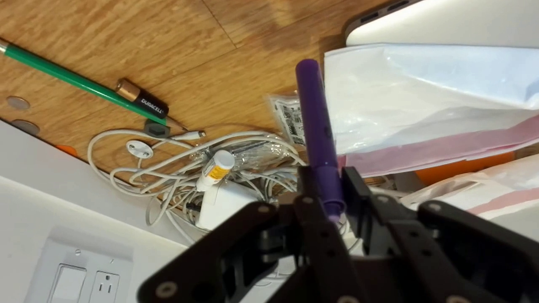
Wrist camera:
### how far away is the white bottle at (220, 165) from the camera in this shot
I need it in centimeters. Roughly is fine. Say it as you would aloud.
Thirty-four centimetres

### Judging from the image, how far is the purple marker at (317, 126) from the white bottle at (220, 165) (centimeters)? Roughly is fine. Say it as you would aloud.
Nineteen centimetres

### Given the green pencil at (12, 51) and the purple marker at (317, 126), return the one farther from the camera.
The green pencil

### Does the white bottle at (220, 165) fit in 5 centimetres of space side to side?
Yes

